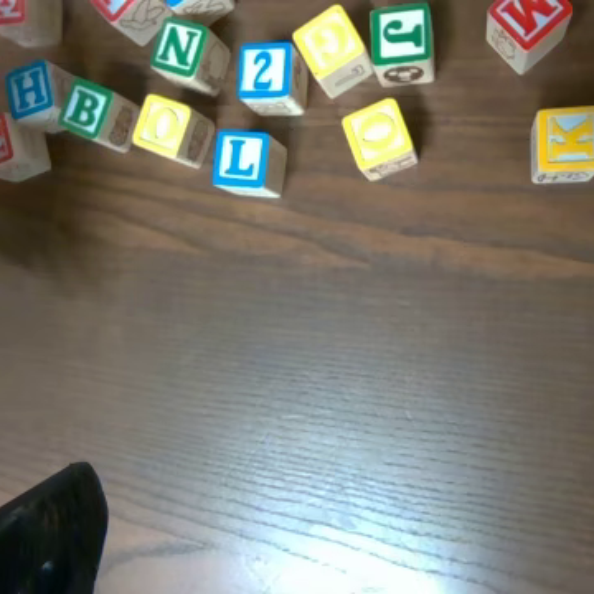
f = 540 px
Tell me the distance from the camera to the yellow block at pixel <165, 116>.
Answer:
29.5cm
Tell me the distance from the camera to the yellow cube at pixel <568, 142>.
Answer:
25.2cm
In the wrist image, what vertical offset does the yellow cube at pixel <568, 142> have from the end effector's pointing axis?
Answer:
Up 3.2cm
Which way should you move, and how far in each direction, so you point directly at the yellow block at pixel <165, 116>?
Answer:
Left 10.7cm, up 3.8cm
